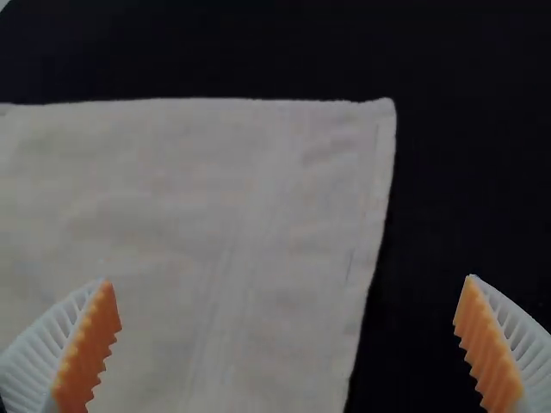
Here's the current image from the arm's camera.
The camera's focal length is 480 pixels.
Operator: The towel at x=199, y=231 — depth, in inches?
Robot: About 12.1 in.
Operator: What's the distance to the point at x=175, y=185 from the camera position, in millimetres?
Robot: 334 mm.
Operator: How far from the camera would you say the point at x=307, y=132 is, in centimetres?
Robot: It's 33.6 cm away.
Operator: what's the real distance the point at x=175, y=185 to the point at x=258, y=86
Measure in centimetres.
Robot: Estimated: 10.9 cm.
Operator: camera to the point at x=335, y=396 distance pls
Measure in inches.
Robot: Roughly 9.2 in from the viewpoint.
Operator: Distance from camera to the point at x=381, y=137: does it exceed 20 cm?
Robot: yep
